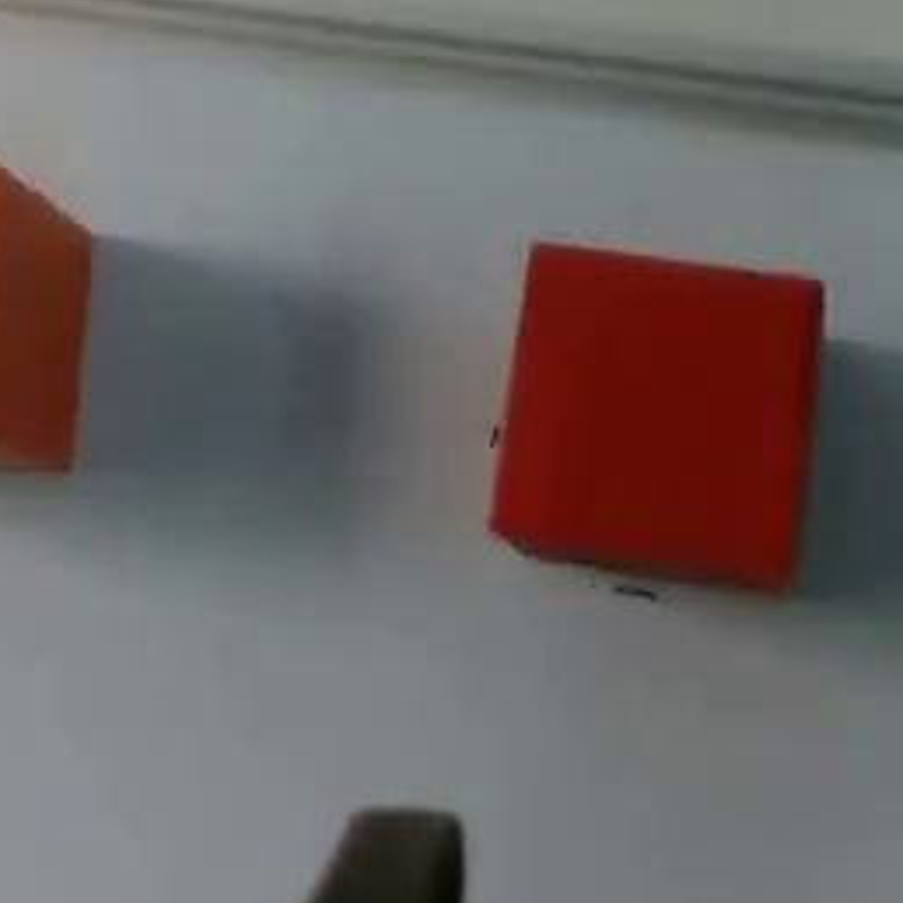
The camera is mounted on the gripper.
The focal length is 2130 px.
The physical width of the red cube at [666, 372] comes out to 4.9cm.
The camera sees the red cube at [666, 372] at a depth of 34.6cm.
